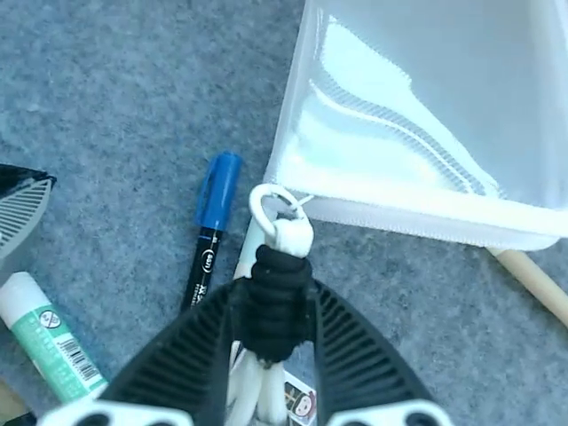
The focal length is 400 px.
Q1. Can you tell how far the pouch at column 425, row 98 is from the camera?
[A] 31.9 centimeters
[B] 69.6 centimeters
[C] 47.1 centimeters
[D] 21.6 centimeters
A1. D

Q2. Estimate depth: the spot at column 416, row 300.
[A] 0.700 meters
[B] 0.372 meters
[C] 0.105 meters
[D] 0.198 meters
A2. D

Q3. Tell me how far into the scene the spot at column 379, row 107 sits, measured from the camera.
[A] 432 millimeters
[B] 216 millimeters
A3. B

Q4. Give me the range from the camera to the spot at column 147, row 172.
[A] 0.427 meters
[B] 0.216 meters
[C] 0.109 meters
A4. B

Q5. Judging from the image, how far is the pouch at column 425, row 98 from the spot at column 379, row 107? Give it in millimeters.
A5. 25 millimeters.

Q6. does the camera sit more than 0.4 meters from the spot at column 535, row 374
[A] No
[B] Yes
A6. A

